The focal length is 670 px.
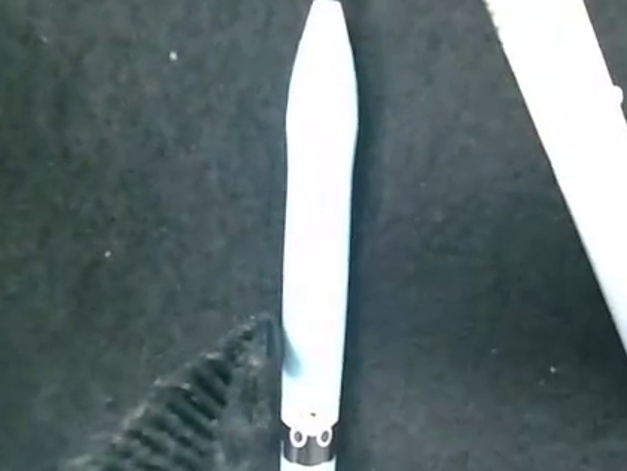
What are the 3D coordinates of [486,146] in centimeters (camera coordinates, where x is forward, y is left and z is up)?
(11.7, -3.0, 1.5)

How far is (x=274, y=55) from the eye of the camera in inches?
4.51

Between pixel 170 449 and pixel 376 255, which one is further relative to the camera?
pixel 376 255

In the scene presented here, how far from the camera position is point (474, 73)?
11.3cm

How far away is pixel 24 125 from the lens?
0.395 ft

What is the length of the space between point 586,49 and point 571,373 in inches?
2.39

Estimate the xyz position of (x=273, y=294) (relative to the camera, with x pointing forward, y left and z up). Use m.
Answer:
(0.127, 0.008, -0.011)

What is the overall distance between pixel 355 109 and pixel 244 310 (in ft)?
0.144

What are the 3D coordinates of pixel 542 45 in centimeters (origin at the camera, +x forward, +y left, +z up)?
(11.0, -3.7, 3.1)

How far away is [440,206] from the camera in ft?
0.397

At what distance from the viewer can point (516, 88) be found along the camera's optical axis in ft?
0.373

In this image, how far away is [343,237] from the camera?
12.0 cm

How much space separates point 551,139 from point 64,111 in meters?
0.084

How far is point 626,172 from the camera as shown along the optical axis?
0.382 ft

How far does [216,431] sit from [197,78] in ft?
0.192

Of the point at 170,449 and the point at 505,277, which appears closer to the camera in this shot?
the point at 170,449

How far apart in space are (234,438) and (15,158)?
0.210ft

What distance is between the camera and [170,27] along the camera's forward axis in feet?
0.373

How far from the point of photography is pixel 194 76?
0.116 metres

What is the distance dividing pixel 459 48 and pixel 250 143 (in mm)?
39
